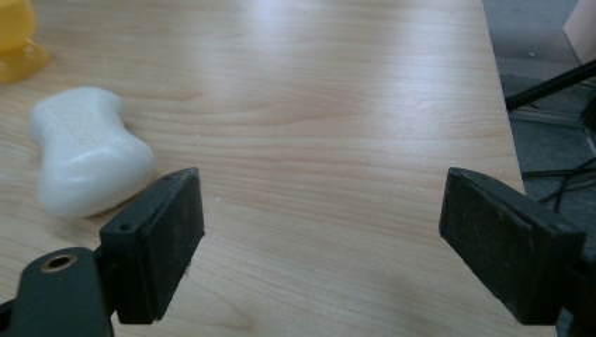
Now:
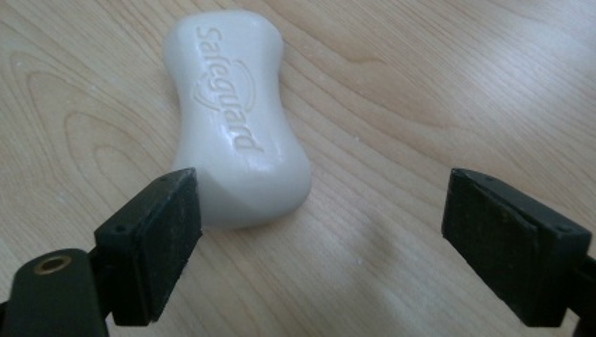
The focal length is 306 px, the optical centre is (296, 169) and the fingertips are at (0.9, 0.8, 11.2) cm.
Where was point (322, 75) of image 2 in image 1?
[164, 114]
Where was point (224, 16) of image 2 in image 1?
[67, 93]
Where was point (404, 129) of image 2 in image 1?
[230, 119]
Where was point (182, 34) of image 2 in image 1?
[35, 110]
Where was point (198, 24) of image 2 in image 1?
[48, 102]
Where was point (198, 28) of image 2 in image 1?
[48, 103]
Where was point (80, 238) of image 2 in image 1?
out of view
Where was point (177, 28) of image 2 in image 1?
[32, 108]
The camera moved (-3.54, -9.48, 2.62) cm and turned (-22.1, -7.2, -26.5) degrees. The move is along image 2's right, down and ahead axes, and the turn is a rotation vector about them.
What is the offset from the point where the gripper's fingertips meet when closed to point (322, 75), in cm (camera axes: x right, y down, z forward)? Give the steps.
Match in image 1: (164, 114)
Lens distortion: small
Corrected for the turn = (164, 114) rotated by (22.1, 7.2, 26.5) degrees = (259, -72)
Parallax in y = -72 − 75 = -147 px
Pixels from centre = -72 − 169 = -241 px
Depth = (focal length × move down − pixels from centre × move ahead) ÷ parallax = (306 × (-9.48) − (-241) × 2.62) ÷ (-147) = (-2900.88 − (-631.42)) ÷ (-147) = -2269.46 ÷ (-147) = 15.4 cm
Right of the camera = (x − centre x) × depth ÷ focal length = (322 − 296) × 15.4 ÷ 306 = 1.3 cm
Down from the camera = (y − centre y) × depth ÷ focal length = (75 − 169) × 15.4 ÷ 306 = -4.7 cm
From the fingertips = (right, down, depth) − fingertips = (1.3, -4.7, 15.4) − (0.9, 0.8, 11.2) = (0.4, -5.5, 4.2) cm
Between the fingers? no
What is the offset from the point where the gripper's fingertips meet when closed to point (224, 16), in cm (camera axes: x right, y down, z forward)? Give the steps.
Match in image 1: (67, 93)
Lens distortion: small
Corrected for the turn = (67, 93) rotated by (22.1, 7.2, 26.5) degrees = (166, -149)
Parallax in y = -149 − 16 = -165 px
Pixels from centre = -149 − 169 = -318 px
Depth = (focal length × move down − pixels from centre × move ahead) ÷ parallax = (306 × (-9.48) − (-318) × 2.62) ÷ (-165) = (-2900.88 − (-833.16)) ÷ (-165) = -2067.72 ÷ (-165) = 12.5 cm
Right of the camera = (x − centre x) × depth ÷ focal length = (224 − 296) × 12.5 ÷ 306 = -2.9 cm
Down from the camera = (y − centre y) × depth ÷ focal length = (16 − 169) × 12.5 ÷ 306 = -6.2 cm
From the fingertips = (right, down, depth) − fingertips = (-2.9, -6.2, 12.5) − (0.9, 0.8, 11.2) = (-3.8, -7.0, 1.3) cm
Between the fingers? no
